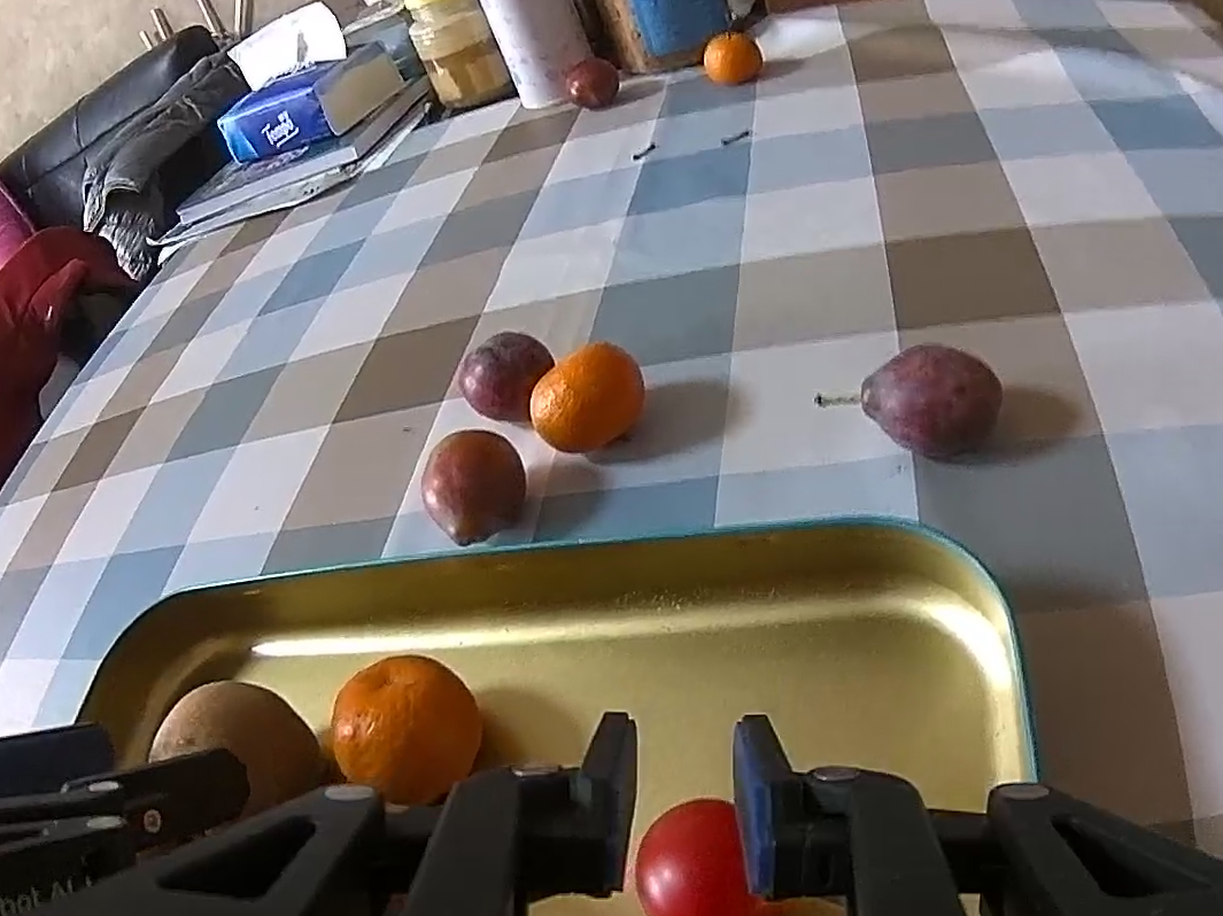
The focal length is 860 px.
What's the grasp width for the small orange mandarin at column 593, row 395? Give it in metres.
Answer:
About 0.041 m across.
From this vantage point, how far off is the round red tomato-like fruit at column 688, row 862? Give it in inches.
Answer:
6.7 in.
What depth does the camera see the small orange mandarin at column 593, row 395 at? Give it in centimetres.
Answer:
28.2 cm.
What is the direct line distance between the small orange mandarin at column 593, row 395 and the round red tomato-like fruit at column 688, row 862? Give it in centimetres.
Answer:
Best guess: 16.2 cm.
